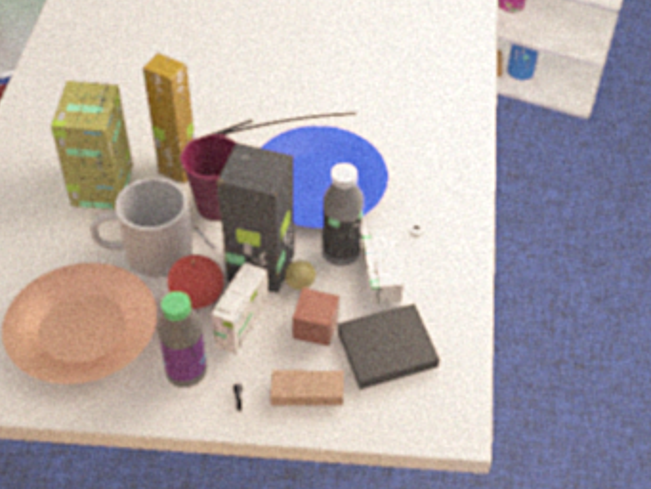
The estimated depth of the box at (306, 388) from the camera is 1.28 metres.
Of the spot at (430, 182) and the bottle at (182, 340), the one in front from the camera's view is the bottle at (182, 340).
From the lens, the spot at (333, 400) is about 1.28 metres away.
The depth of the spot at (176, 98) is 1.39 metres.
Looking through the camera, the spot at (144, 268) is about 1.40 metres away.
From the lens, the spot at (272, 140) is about 1.54 metres away.
